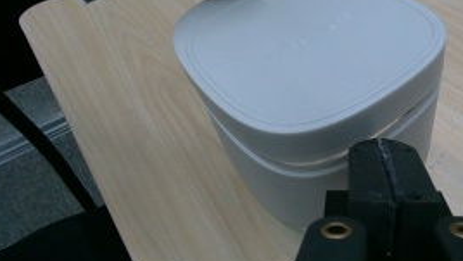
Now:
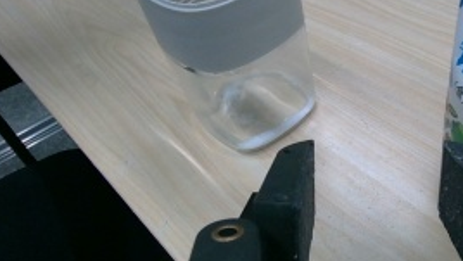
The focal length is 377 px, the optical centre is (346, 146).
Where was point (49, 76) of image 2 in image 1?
[95, 122]
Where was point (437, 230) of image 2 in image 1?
out of view
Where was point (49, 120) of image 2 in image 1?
hidden
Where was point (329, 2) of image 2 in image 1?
hidden
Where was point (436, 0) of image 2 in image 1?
out of view
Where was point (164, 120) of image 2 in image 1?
[220, 207]
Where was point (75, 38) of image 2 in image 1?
[128, 72]
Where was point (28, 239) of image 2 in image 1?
out of view
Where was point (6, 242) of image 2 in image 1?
out of view
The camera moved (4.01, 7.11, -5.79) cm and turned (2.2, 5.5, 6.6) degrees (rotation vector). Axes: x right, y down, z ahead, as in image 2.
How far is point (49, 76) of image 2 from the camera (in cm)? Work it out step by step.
Match in image 1: (95, 122)
Lens distortion: small
Corrected for the turn = (95, 122) rotated by (-2.2, -5.5, -6.6) degrees = (39, 169)
Shift in y = 169 - 76 = 93 px
Pixels from centre = 169 - 146 = 23 px
Depth = (focal length * move down - pixels from centre * move ahead) / shift = (377 * 7.11 - 23 * (-5.79)) / 93 = (2680.47 - (-133.17)) / 93 = 2813.64 / 93 = 30.3 cm
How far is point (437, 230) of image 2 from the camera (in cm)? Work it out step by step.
Match in image 1: out of view, so can't triangulate
Depth ≈ 20.2 cm
